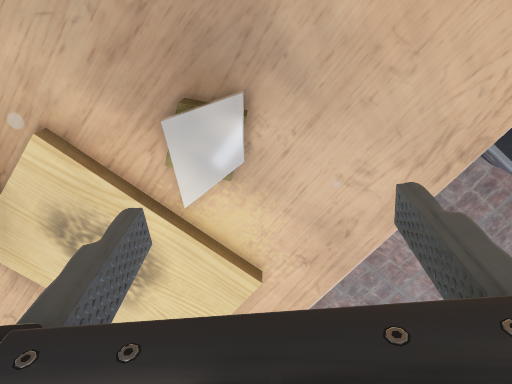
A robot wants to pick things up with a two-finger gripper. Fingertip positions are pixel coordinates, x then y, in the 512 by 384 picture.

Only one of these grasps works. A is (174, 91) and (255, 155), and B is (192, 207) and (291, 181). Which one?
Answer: A

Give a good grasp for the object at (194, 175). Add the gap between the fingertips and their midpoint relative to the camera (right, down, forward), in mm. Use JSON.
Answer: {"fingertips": [[164, 153], [260, 137]], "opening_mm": 77, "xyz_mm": [-34, -36, 283]}

